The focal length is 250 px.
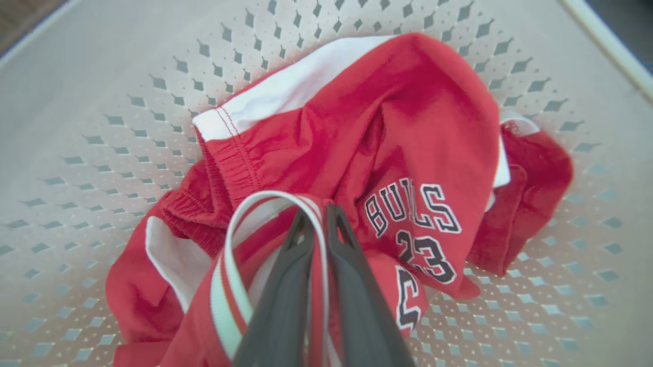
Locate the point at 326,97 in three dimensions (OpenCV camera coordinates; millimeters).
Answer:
(0, -41, 129)

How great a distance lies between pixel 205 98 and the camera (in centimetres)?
13.1

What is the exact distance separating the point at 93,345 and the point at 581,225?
25.5cm

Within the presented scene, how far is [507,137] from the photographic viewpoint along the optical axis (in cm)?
12.8

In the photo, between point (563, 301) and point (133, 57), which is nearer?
point (133, 57)

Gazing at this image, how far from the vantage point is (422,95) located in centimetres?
10.7

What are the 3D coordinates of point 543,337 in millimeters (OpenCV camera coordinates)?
(106, 79, 114)

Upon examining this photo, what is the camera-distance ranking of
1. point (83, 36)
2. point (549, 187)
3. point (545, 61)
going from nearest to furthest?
point (83, 36) < point (545, 61) < point (549, 187)

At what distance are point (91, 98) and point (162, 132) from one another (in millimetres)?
36

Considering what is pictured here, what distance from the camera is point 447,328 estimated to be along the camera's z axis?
0.495ft

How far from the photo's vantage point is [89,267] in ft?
0.433

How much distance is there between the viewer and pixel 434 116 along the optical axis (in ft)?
0.339

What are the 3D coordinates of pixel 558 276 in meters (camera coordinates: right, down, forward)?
(0.120, 0.051, 0.121)

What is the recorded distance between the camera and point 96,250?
5.28 inches

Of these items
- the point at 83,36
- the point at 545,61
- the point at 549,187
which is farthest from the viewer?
the point at 549,187

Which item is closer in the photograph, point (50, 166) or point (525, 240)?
point (50, 166)

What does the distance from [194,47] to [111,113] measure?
0.149 ft

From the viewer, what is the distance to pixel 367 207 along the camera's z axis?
136 mm

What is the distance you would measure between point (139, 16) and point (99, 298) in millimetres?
152

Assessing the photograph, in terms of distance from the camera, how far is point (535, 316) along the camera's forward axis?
0.122 m

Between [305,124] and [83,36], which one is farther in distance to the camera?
[305,124]

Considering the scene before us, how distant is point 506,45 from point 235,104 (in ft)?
0.437

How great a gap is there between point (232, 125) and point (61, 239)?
10.2 cm
